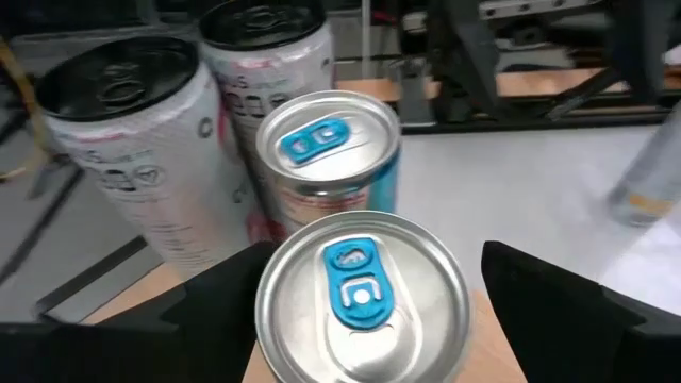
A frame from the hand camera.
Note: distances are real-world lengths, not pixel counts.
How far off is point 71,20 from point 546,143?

Straight line: 365.0 centimeters.

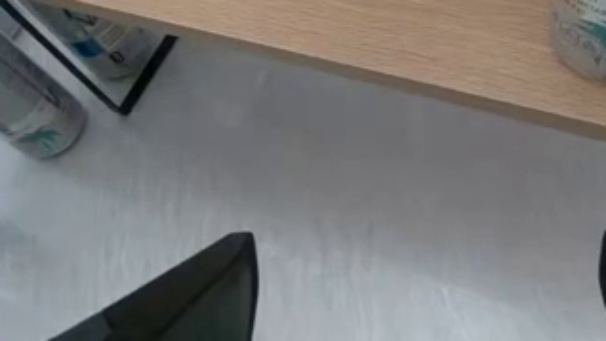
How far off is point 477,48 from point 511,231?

Straight line: 15.2 centimeters.

